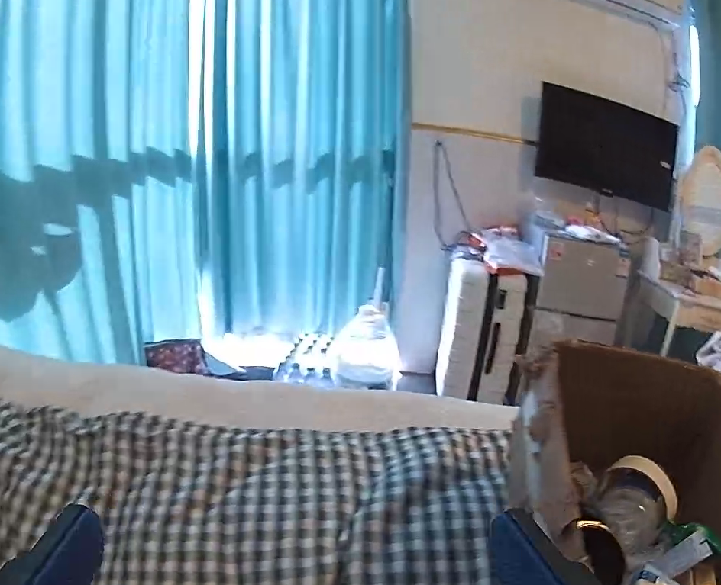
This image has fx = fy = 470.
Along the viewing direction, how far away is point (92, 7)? 3.4 ft
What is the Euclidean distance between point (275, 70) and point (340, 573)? 6.9 ft
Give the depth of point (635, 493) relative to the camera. 1.1 ft
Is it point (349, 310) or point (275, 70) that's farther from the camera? Point (349, 310)
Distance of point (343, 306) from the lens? 7.5 ft
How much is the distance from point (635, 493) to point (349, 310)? 6.5 ft
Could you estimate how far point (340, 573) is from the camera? 1.1 ft
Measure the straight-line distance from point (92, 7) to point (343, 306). 5.6 ft
